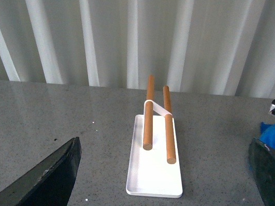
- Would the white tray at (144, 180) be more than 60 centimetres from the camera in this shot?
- No
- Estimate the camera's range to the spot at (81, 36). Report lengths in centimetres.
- Roughly 67.7 centimetres from the viewpoint.
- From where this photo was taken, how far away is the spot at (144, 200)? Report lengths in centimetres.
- Around 37.5 centimetres.
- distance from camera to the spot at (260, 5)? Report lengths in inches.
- The spot at (260, 5) sits about 21.5 inches away.
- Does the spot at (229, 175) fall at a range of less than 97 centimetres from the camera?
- Yes
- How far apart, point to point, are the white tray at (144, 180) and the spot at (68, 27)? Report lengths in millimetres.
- approx 529 millimetres
